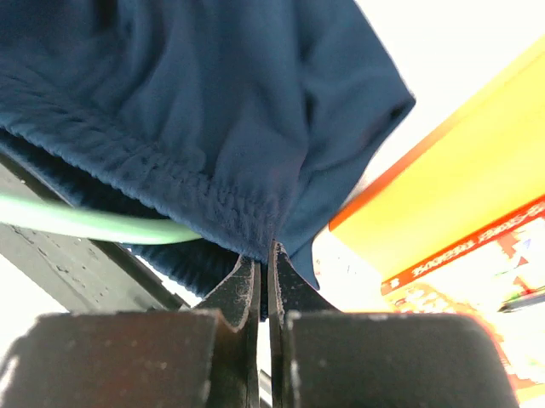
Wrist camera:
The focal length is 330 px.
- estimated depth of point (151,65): 0.213m
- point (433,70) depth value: 0.217m
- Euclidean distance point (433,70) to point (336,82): 0.064m
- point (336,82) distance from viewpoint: 0.218m
